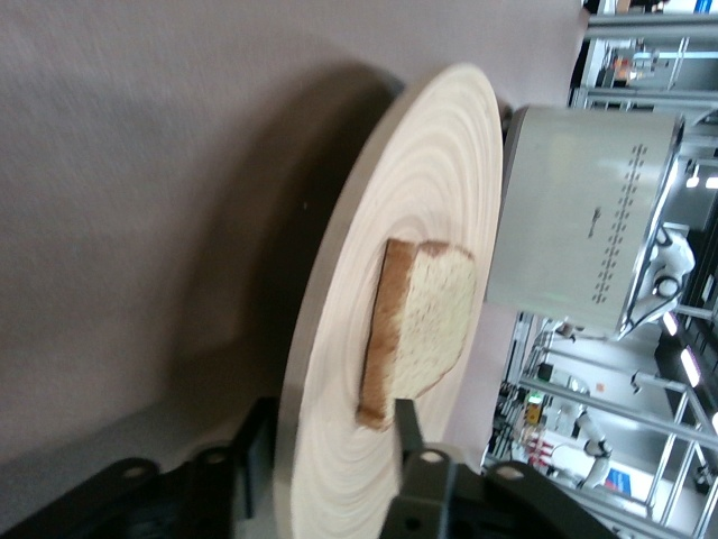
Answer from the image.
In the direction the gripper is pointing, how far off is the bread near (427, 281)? 8.5 cm
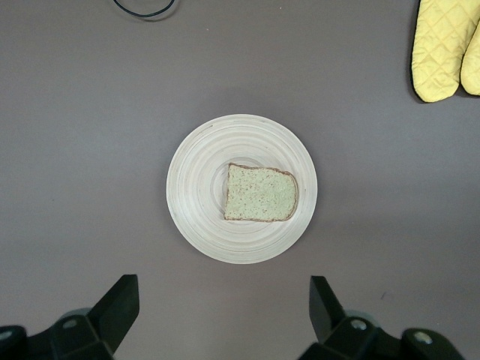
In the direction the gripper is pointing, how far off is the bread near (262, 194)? 43.0 cm
